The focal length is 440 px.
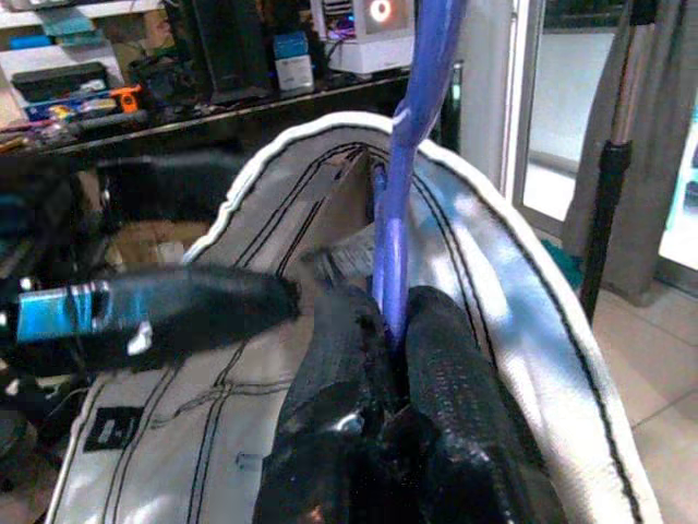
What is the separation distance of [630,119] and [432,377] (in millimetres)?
591

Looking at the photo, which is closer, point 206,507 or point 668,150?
point 206,507

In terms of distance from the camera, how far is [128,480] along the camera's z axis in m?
0.182

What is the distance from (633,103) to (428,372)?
0.590m

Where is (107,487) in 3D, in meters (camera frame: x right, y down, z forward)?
(-0.099, 0.094, 0.179)

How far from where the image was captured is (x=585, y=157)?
1115 millimetres

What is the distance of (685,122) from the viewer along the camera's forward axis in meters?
0.946

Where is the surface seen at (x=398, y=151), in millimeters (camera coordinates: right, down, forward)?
(9, -20, 83)

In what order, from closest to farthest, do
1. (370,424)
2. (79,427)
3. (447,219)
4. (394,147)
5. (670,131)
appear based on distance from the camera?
(370,424), (394,147), (447,219), (79,427), (670,131)

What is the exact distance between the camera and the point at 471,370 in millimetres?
65

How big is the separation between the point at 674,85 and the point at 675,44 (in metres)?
0.082

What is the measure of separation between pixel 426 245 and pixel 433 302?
0.041 metres

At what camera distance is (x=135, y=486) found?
0.597 feet

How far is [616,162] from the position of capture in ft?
1.779

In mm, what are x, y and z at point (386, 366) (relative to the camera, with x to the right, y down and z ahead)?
(6, 17, 70)

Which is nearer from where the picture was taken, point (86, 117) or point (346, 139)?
point (346, 139)

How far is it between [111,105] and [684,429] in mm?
1510

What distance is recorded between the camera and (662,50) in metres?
0.941

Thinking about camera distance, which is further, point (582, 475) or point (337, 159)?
point (337, 159)

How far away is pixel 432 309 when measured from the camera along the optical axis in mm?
81

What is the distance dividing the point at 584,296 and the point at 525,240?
62.5cm

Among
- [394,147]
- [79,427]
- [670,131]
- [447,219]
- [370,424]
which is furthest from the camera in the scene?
[670,131]

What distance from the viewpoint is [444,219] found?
116mm
